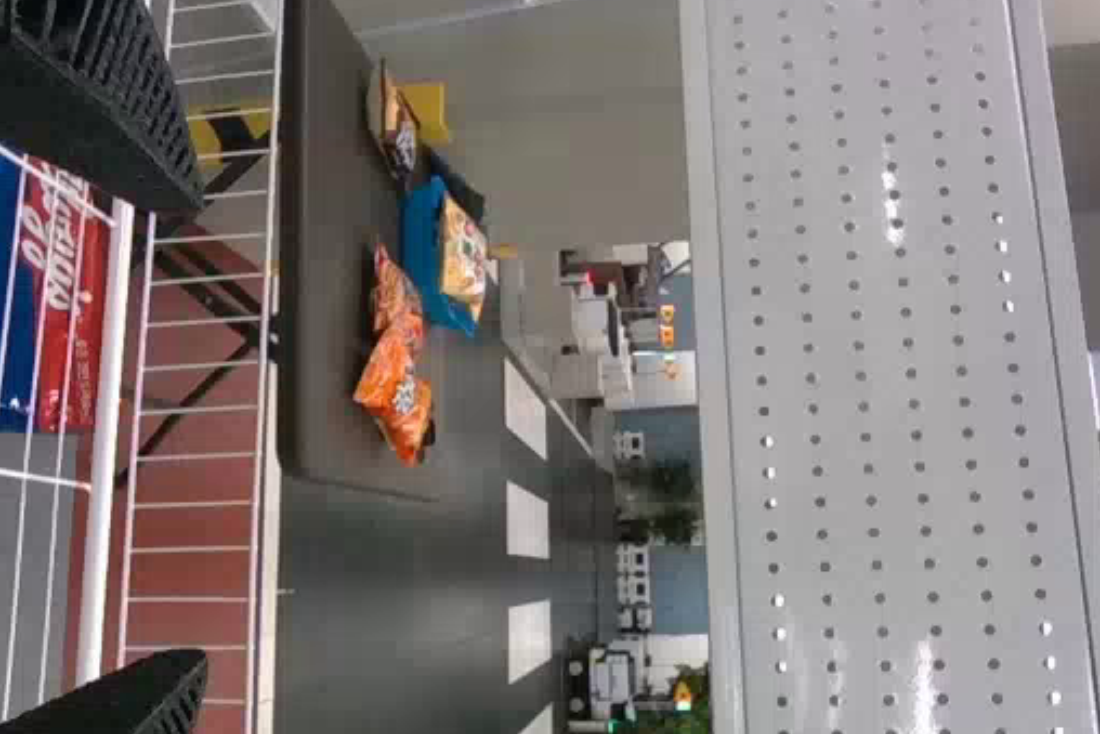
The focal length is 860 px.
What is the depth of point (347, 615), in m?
3.331
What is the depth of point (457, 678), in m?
4.651
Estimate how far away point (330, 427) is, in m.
1.258
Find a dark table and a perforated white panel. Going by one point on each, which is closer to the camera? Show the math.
Dark table: at (330, 258), depth ~ 129.8 cm
Perforated white panel: at (904, 455), depth ~ 42.5 cm
Depths: 42.5 < 129.8
Closer to the camera: perforated white panel
